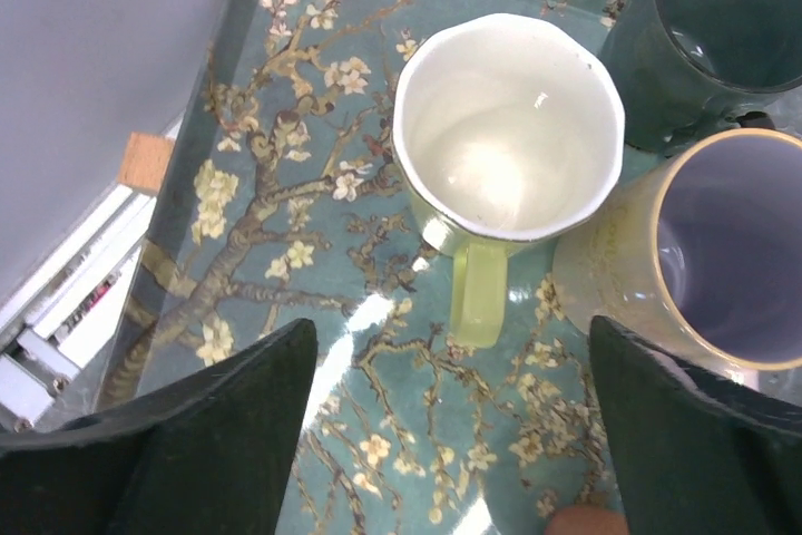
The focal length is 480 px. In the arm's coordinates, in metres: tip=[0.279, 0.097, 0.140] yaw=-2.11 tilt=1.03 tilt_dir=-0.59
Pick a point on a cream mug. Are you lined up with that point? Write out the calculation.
Cream mug: at (716, 256)
Spot straight below the gripper: (433, 333)
Gap right in the image: about 0.141 m
Gap up in the image: about 0.037 m
Image right, in the arm's axes = (cos(yaw), sin(yaw)) = (cos(-2.11), sin(-2.11)) = (-0.513, -0.858)
Image up, in the arm's axes = (-sin(yaw), cos(yaw)) = (0.858, -0.513)
Move = gap right * image right + gap up * image up = 0.141 * (-0.513, -0.858) + 0.037 * (0.858, -0.513) = (-0.041, -0.140) m
New position = tip + move = (0.279, 0.097) + (-0.041, -0.140) = (0.238, -0.043) m
Length of the move = sqrt((-0.041)^2 + (-0.140)^2) = 0.146 m
Lined up (within 0.02 m)? 0.146 >= 0.02, so no
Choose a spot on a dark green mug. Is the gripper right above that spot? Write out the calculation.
Dark green mug: at (773, 36)
Spot straight below the gripper: (433, 333)
Gap right in the image: about 0.173 m
Gap up in the image: about 0.150 m
Image right, in the arm's axes = (cos(yaw), sin(yaw)) = (cos(-2.11), sin(-2.11)) = (-0.513, -0.858)
Image up, in the arm's axes = (-sin(yaw), cos(yaw)) = (0.858, -0.513)
Move = gap right * image right + gap up * image up = 0.173 * (-0.513, -0.858) + 0.150 * (0.858, -0.513) = (0.040, -0.225) m
New position = tip + move = (0.279, 0.097) + (0.040, -0.225) = (0.319, -0.128) m
Length of the move = sqrt(0.040^2 + (-0.225)^2) = 0.229 m
Lined up (within 0.02 m)? 0.229 >= 0.02, so no
